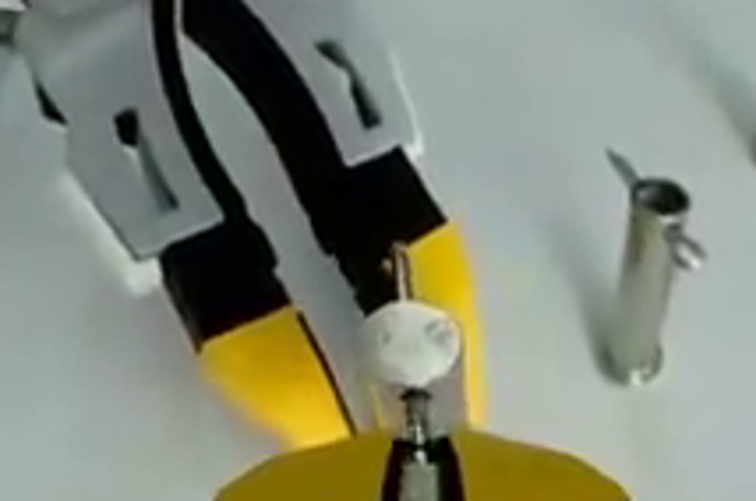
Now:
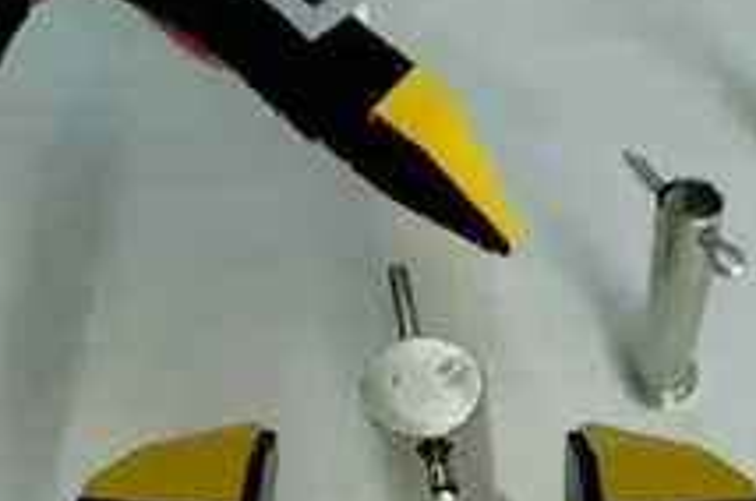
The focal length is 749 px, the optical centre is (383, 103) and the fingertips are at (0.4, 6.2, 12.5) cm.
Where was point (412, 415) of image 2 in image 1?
[398, 367]
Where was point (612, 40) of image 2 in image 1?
[614, 40]
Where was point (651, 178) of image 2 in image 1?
[628, 174]
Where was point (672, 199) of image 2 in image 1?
[645, 195]
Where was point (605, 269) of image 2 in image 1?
[583, 253]
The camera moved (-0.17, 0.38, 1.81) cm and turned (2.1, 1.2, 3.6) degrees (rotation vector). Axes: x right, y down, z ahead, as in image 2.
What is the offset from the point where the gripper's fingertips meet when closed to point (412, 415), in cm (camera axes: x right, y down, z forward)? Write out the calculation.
Same point in image 1: (398, 367)
Lens distortion: too large to triangulate
Depth ≈ 10.5 cm
Right of the camera ≈ 0.4 cm
Down from the camera ≈ 4.7 cm
Offset = (right, down, depth) - fingertips = (0.4, 4.7, 10.5) - (0.4, 6.2, 12.5) = (0.0, -1.5, -2.0) cm
Would the fingertips close on that exact spot? maybe
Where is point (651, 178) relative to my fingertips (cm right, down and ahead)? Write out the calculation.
Same point in image 1: (628, 174)
Lens distortion: small
With the camera's turn undone = (628, 174) rotated by (-2.1, -1.2, -3.6) degrees = (616, 186)
Shift in x = 616 - 651 = -35 px
Pixels from centre = 616 - 383 = 233 px
Depth = (focal length * move right - pixels from centre * move ahead) / shift = (749 * (-0.17) - 233 * 1.81) / (-35) = (-127.33 - 421.73) / (-35) = -549.06 / (-35) = 15.7 cm
Right of the camera ≈ 5.9 cm
Down from the camera ≈ 1.6 cm
Offset = (right, down, depth) - fingertips = (5.9, 1.6, 15.7) - (0.4, 6.2, 12.5) = (5.5, -4.6, 3.2) cm
Would the fingertips close on that exact spot? no
